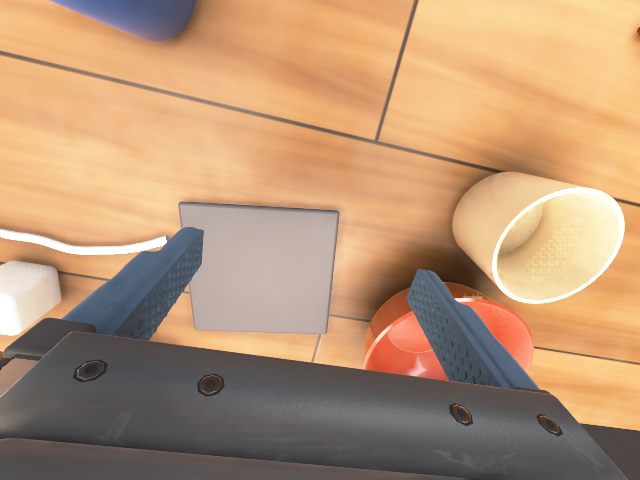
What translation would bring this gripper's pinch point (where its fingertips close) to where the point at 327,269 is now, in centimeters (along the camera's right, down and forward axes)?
(1.0, 0.8, 6.6)

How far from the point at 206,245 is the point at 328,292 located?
97 mm

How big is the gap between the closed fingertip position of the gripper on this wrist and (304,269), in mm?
67

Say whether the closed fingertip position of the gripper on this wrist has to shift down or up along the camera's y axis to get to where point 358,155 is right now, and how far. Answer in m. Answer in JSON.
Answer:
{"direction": "up", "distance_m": 0.069}

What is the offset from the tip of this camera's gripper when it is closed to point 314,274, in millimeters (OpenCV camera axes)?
(0, 12, 68)

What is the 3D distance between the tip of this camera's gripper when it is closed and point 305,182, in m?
0.07

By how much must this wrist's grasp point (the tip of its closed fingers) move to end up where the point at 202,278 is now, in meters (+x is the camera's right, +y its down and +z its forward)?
(-0.084, 0.015, 0.066)

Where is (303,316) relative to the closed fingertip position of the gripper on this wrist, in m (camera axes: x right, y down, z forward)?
(-0.009, 0.048, 0.084)

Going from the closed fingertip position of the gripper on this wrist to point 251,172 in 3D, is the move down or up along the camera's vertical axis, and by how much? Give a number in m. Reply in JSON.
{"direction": "up", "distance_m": 0.058}

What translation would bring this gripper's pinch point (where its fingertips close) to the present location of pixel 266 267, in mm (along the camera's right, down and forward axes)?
(-36, 7, 64)

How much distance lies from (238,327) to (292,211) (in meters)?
0.11

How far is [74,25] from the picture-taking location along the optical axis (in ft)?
0.51

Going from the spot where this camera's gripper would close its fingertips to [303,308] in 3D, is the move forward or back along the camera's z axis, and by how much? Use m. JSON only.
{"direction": "forward", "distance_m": 0.080}

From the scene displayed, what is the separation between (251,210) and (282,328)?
10.4 cm

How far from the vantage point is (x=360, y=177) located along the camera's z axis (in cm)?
19.6

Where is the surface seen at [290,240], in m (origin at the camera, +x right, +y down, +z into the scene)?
(-0.021, 0.000, 0.208)

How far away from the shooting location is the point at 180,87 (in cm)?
17.0

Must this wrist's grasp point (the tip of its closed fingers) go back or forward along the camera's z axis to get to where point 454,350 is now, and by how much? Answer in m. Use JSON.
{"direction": "back", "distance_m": 0.039}

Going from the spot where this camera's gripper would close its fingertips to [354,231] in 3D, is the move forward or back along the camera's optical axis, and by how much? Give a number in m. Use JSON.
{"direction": "forward", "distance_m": 0.060}

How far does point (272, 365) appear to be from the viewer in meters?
0.06
